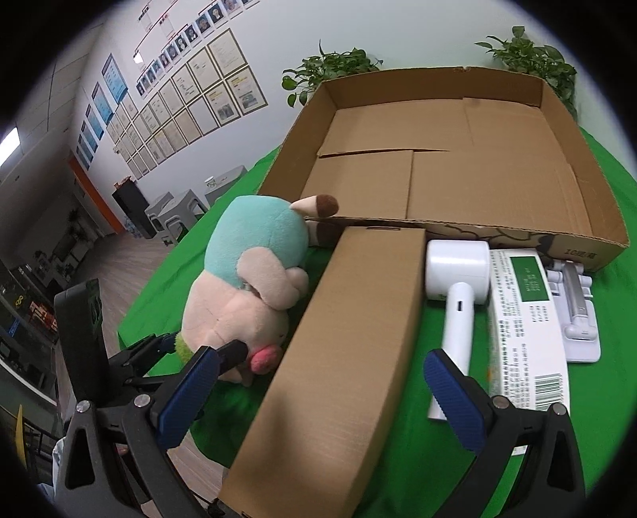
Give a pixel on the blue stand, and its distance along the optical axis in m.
I can't tell, because I don't see any blue stand.
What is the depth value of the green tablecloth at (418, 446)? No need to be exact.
0.13 m
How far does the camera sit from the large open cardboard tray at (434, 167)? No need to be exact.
0.27 m
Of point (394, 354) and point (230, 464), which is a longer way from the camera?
point (230, 464)
